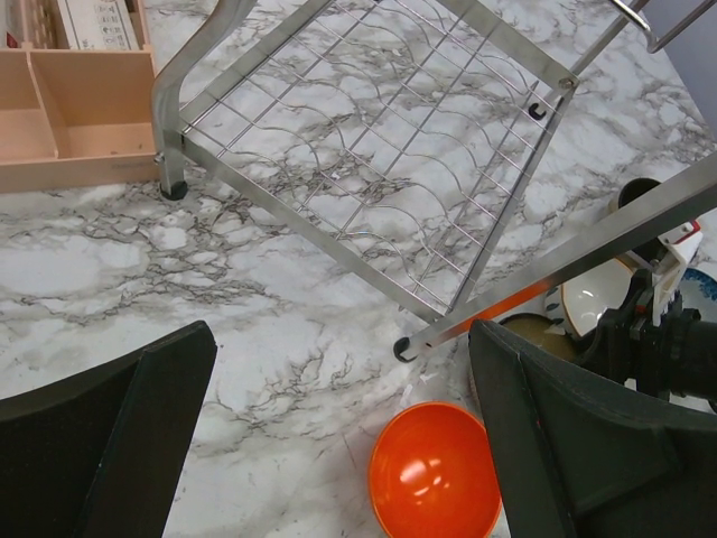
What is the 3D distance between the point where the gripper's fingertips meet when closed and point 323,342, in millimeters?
254

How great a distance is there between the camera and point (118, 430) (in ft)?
0.295

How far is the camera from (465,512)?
34.7 cm

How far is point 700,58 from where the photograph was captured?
0.711 meters

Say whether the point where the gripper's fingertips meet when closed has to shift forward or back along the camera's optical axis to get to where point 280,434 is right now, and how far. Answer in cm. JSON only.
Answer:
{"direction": "forward", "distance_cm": 21.3}

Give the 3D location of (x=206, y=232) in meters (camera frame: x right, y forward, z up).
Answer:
(-0.142, 0.399, 0.039)

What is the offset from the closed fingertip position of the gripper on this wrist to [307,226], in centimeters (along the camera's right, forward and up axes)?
(-4.1, 23.8, 6.1)

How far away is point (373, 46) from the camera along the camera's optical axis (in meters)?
0.535

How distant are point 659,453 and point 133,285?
386 millimetres

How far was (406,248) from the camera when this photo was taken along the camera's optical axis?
45.6 centimetres

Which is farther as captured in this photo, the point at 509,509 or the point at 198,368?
the point at 198,368

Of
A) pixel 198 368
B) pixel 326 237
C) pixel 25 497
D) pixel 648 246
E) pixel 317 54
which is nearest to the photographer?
pixel 25 497

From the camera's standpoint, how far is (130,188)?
391 millimetres

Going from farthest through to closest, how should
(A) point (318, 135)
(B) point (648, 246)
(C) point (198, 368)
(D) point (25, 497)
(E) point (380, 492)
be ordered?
(A) point (318, 135), (E) point (380, 492), (B) point (648, 246), (C) point (198, 368), (D) point (25, 497)

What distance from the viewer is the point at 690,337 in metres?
0.308

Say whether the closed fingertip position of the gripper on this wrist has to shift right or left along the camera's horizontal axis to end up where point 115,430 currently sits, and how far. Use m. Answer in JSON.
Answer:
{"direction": "left", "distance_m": 0.043}

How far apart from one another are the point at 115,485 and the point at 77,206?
1.175 ft

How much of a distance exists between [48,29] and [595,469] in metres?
0.512

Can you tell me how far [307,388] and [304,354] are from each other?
1.15 inches

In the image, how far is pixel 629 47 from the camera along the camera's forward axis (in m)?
0.700

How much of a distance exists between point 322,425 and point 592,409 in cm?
32.7

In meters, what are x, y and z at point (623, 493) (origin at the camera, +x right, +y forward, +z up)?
(0.039, 0.064, -0.032)

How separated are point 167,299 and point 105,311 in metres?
0.047

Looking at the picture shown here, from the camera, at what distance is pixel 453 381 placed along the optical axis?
42.3 centimetres

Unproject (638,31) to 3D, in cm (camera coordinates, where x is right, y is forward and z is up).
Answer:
(45.8, 72.3, 40.4)

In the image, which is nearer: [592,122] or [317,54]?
[317,54]

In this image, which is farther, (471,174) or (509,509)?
(471,174)
